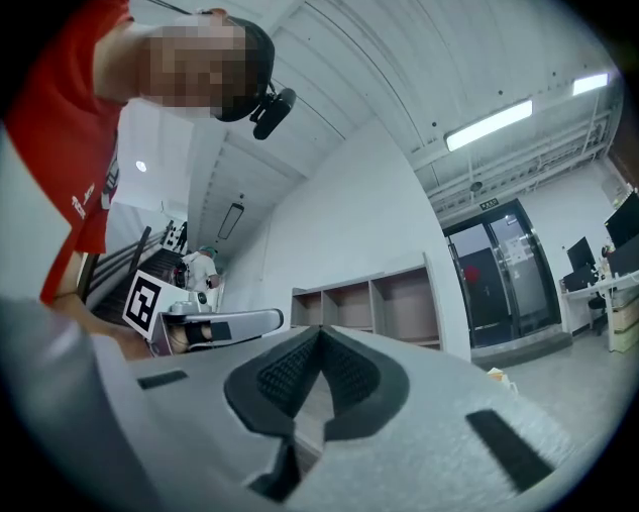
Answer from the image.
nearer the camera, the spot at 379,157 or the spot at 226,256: The spot at 379,157
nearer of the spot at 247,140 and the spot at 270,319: The spot at 270,319
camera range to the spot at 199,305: 0.18 m
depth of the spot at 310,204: 1.58 m
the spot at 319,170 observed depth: 1.70 m
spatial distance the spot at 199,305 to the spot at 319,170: 1.90 m
